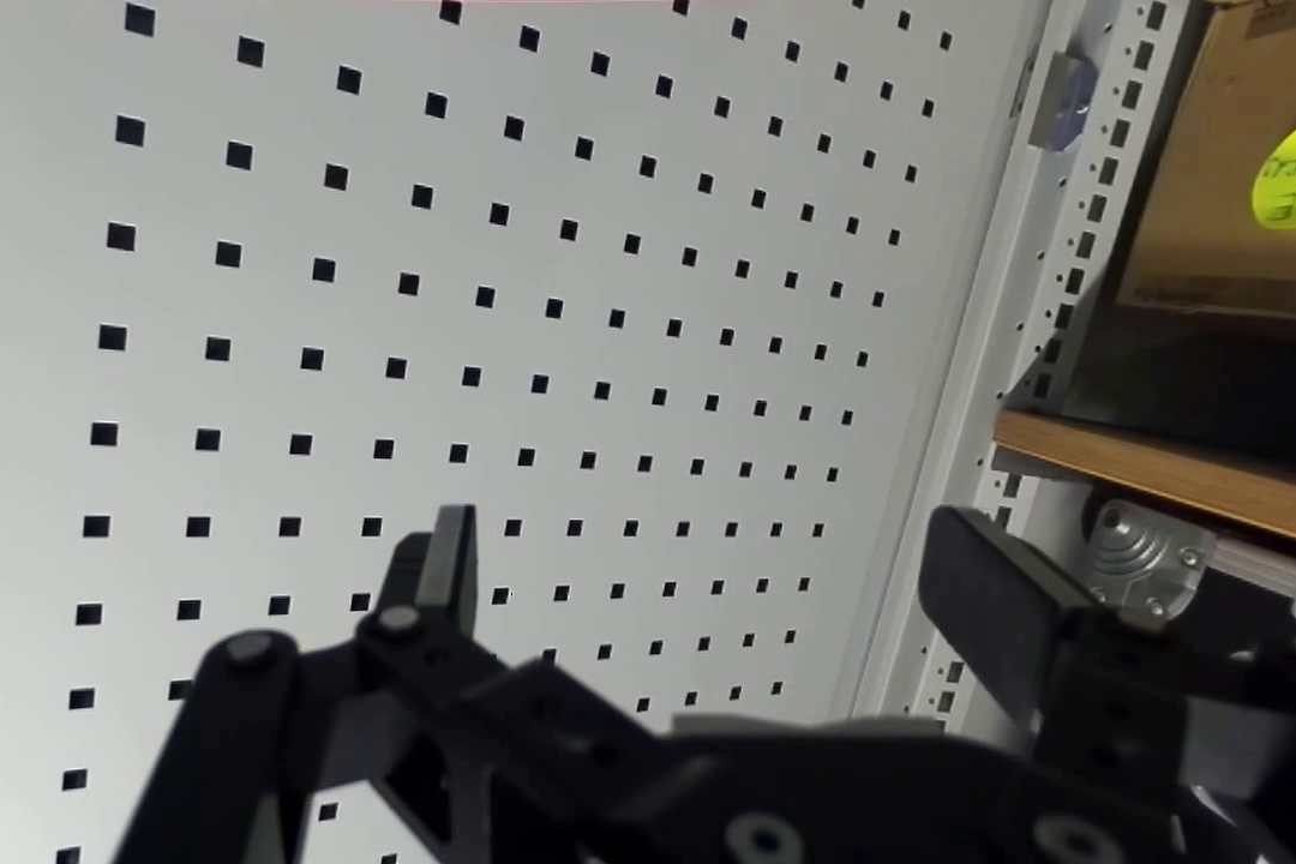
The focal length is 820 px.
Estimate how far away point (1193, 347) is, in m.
0.529
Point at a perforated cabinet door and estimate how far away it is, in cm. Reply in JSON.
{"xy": [606, 360], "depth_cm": 41.4}
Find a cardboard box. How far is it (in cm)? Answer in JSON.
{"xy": [1207, 229], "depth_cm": 51.8}
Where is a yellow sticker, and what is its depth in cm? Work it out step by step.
Pixel: (1289, 179)
Edges: (1282, 141), (1282, 229)
Span in pixels = 229 - 141 = 88 px
True span ≈ 5.3 cm
Depth = focal length * true span / span in pixels = 820 * 5.3 / 88 = 49.4 cm
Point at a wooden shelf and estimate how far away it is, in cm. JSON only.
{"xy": [1157, 468], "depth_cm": 47.5}
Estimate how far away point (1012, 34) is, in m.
0.496
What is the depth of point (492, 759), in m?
0.087
